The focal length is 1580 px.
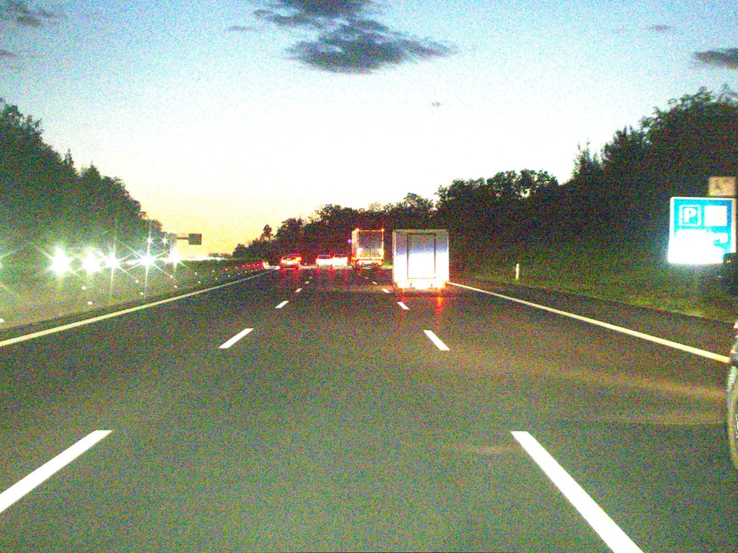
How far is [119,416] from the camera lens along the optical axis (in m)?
14.4

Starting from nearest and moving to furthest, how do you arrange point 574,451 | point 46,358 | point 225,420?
point 574,451, point 225,420, point 46,358

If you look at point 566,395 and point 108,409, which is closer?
point 108,409

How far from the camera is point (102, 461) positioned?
37.6 ft

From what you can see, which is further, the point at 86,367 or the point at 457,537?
the point at 86,367

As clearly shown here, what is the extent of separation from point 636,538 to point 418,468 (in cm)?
284

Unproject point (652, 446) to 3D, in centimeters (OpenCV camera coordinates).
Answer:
(226, 134, 1257)

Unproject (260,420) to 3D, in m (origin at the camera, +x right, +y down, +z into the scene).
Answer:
(-0.97, 1.28, 14.12)

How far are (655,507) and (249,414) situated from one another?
19.7ft

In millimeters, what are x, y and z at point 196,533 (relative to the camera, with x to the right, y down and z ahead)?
(-942, 1394, 8639)

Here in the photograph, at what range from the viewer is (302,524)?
8771mm

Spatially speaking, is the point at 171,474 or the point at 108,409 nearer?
the point at 171,474

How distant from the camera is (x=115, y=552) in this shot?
8.05m

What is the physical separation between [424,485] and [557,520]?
1466 mm

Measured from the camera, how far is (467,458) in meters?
11.7

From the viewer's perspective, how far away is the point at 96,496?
987 cm

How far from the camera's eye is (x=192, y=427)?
13.8 metres

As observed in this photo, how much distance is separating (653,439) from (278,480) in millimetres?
3828

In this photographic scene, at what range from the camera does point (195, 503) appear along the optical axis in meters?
9.58

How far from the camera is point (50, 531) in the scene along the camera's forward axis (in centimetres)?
860

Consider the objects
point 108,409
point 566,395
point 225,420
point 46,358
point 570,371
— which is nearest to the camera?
point 225,420

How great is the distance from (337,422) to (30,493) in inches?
181

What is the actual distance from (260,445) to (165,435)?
108 centimetres
